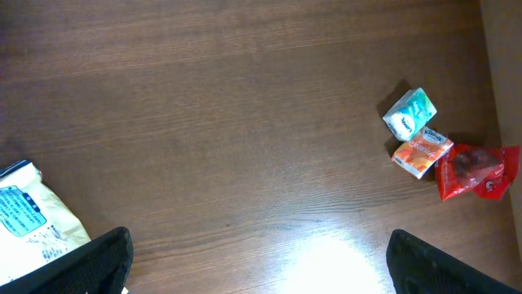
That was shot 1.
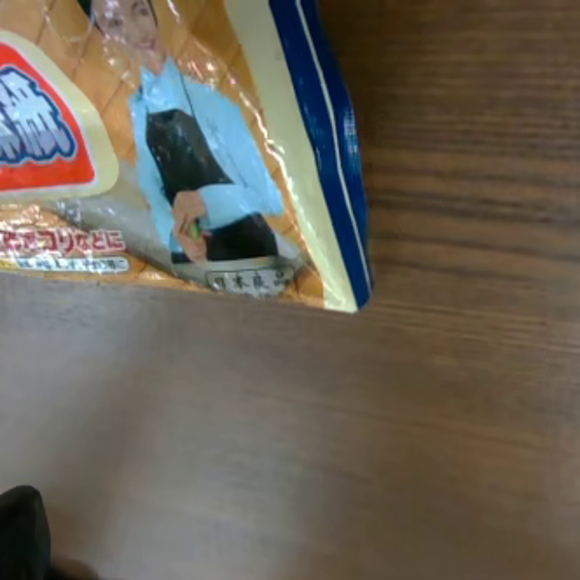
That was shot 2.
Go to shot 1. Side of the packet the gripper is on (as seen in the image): left
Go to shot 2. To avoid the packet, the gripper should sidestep right.
